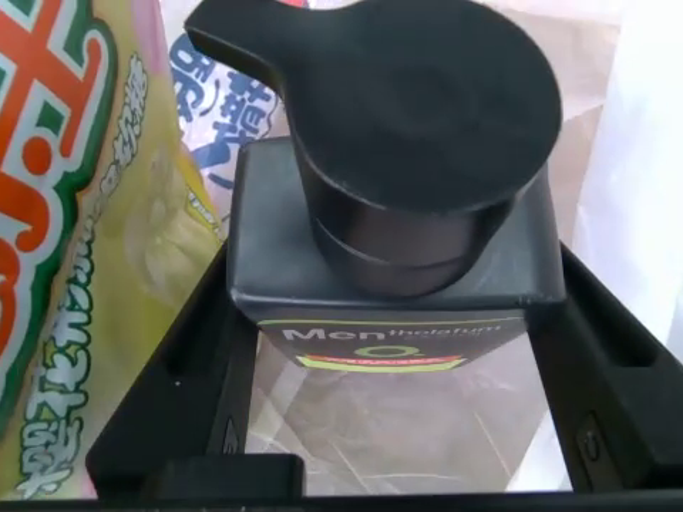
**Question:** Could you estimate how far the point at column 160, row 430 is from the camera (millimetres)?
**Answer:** ~73 mm

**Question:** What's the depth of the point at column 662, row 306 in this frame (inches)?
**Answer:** ~8.6 in

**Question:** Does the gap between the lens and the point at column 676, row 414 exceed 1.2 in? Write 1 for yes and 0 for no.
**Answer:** 1

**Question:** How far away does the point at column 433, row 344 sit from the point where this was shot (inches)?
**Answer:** ~4.4 in

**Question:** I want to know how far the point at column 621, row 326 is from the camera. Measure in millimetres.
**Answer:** ~88 mm

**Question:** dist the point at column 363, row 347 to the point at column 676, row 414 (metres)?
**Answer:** ~0.063 m

